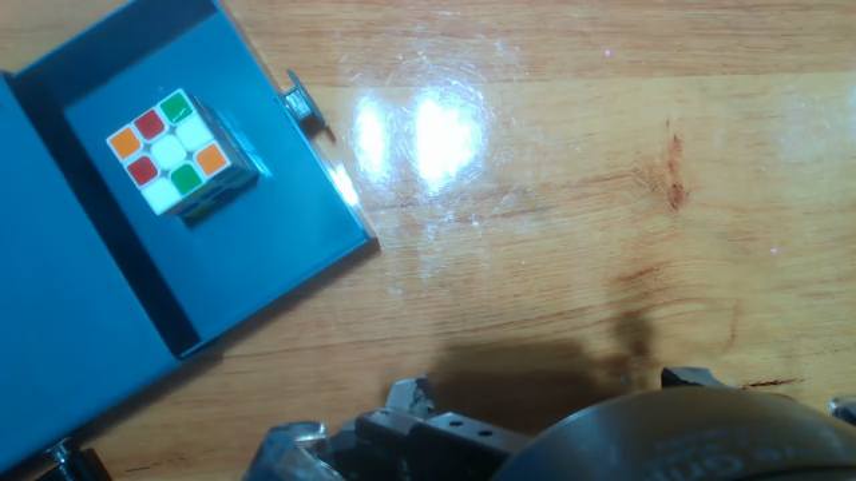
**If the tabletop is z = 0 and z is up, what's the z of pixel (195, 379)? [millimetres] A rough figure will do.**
0

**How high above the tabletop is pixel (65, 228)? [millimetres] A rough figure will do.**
73

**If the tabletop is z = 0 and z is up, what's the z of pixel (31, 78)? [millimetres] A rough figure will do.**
48

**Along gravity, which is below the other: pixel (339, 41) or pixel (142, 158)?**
pixel (339, 41)

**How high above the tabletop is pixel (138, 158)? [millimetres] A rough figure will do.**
63

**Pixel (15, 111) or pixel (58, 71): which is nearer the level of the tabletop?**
pixel (58, 71)

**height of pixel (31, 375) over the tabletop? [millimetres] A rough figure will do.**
65

